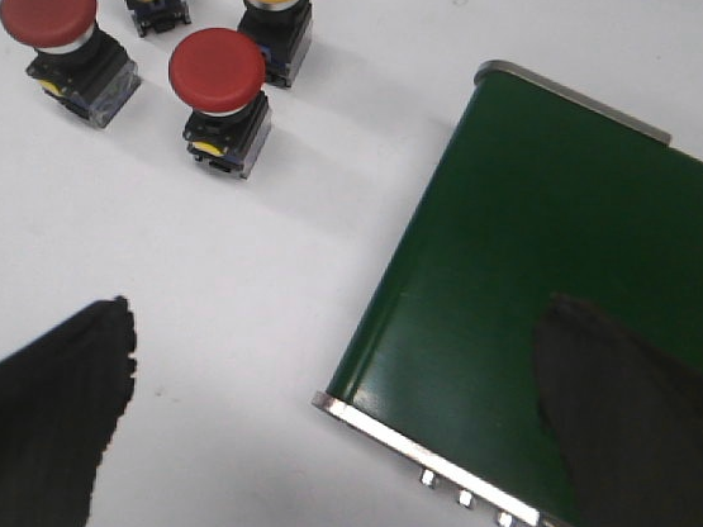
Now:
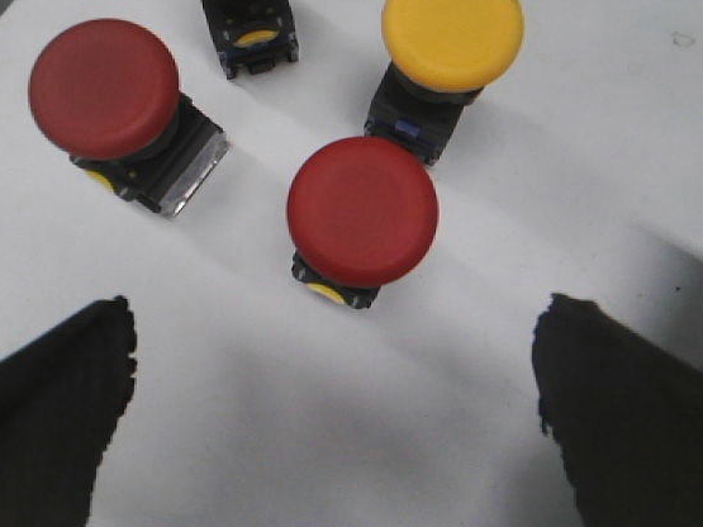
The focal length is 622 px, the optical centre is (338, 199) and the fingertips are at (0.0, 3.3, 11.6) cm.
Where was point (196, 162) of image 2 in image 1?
[116, 83]
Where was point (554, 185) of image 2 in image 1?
[375, 96]
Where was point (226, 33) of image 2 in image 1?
out of view
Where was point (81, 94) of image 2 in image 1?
[33, 6]
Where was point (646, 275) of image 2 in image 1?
[438, 149]
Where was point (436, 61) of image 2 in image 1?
out of view
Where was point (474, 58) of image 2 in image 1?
out of view
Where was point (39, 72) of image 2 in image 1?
out of view
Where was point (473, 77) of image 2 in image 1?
out of view
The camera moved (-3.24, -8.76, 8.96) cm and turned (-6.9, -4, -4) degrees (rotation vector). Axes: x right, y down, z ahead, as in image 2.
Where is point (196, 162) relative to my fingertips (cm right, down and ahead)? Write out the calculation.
Match in image 1: (116, 83)
Lens distortion: small
Without the rotation = (116, 83) rotated by (6.9, 4, 4) degrees = (169, -7)
Parallax in y = -7 - 162 = -169 px
Pixels from centre = -7 - 199 = -206 px
Depth = (focal length · move down - pixels from centre · move ahead) / parallax = (622 · (-8.76) - (-206) · 8.96) / (-169) = (-5448.72 - (-1845.76)) / (-169) = -3602.96 / (-169) = 21.3 cm
Right of the camera = (x - centre x) · depth / focal length = (196 - 338) · 21.3 / 622 = -4.9 cm
Down from the camera = (y - centre y) · depth / focal length = (162 - 199) · 21.3 / 622 = -1.3 cm
From the fingertips = (right, down, depth) - fingertips = (-4.9, -1.3, 21.3) - (0.0, 3.3, 11.6) = (-4.9, -4.6, 9.7) cm
Between the fingers? no
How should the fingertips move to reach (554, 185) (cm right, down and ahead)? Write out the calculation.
Match in image 1: (375, 96)
Lens distortion: small
Without the rotation = (375, 96) rotated by (6.9, 4, 4) degrees = (431, 21)
Parallax in y = 21 - 185 = -164 px
Pixels from centre = 21 - 199 = -178 px
Depth = (focal length · move down - pixels from centre · move ahead) / parallax = (622 · (-8.76) - (-178) · 8.96) / (-164) = (-5448.72 - (-1594.88)) / (-164) = -3853.84 / (-164) = 23.5 cm
Right of the camera = (x - centre x) · depth / focal length = (554 - 338) · 23.5 / 622 = 8.2 cm
Down from the camera = (y - centre y) · depth / focal length = (185 - 199) · 23.5 / 622 = -0.5 cm
From the fingertips = (right, down, depth) - fingertips = (8.2, -0.5, 23.5) - (0.0, 3.3, 11.6) = (8.2, -3.8, 11.9) cm
Between the fingers? no
